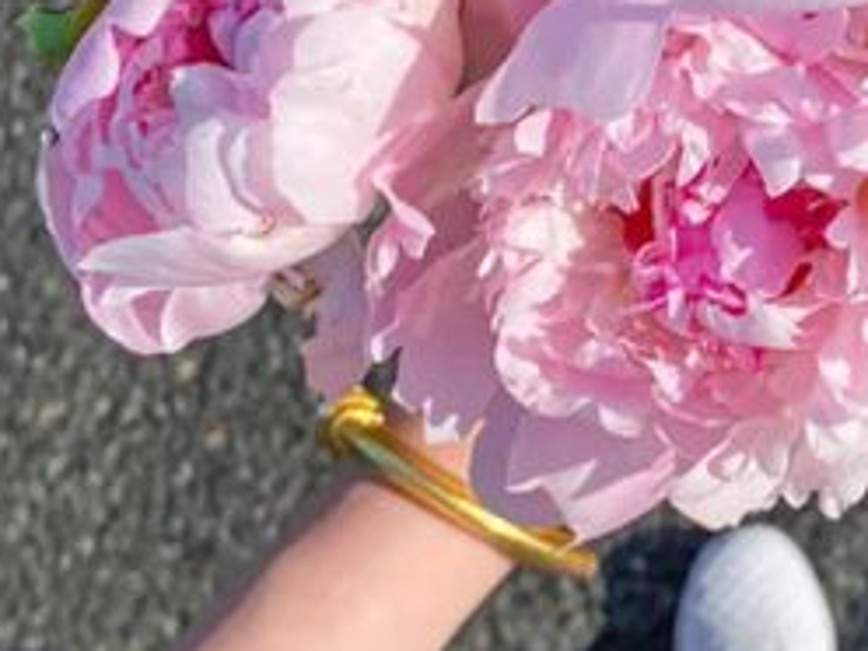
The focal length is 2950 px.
Q: how long is the thing, the gold bangle bracelet
[cm] Roughly is fine.
A: Approximately 7 cm.
